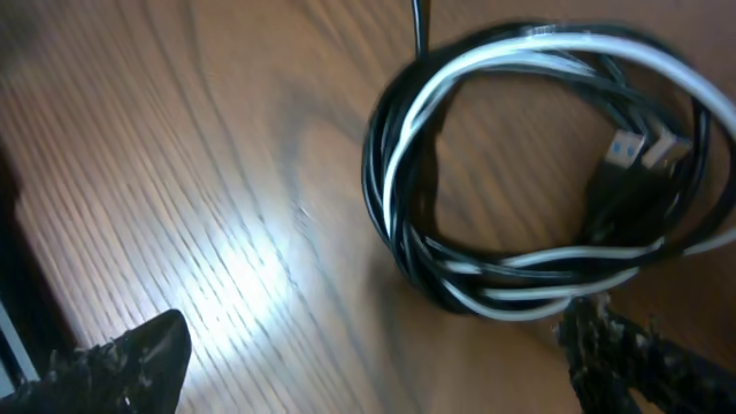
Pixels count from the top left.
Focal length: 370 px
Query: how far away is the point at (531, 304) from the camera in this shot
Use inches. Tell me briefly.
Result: Around 6.2 inches.
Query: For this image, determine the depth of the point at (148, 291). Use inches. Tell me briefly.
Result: Close to 7.4 inches.
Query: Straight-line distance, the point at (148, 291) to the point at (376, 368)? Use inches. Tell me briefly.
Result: It's about 4.8 inches.
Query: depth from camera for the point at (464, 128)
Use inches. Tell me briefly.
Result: 7.2 inches from the camera.
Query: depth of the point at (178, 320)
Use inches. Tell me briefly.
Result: I'd say 3.6 inches.
